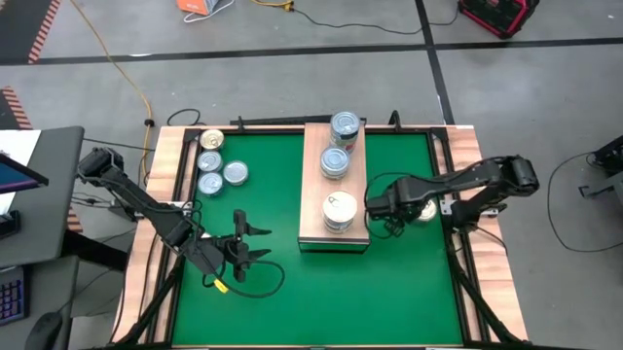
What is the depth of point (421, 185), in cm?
71.5
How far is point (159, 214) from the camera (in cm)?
70.5
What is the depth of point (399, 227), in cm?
87.8
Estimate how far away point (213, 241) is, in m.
0.746
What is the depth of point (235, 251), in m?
0.713
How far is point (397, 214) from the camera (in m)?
0.750
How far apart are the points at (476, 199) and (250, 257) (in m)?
0.619
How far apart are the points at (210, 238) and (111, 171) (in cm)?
26.4
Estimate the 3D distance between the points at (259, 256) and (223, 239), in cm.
10.8
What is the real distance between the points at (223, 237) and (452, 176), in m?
0.557
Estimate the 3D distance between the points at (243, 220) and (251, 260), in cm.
10.9
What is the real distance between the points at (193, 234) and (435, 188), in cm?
56.0
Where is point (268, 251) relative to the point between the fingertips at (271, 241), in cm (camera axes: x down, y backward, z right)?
2.4, 1.0, -0.7
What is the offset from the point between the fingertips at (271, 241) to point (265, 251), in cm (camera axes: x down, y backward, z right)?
2.4, 0.9, -1.4
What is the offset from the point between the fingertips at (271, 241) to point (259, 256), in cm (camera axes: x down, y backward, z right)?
3.3, 2.4, -2.7
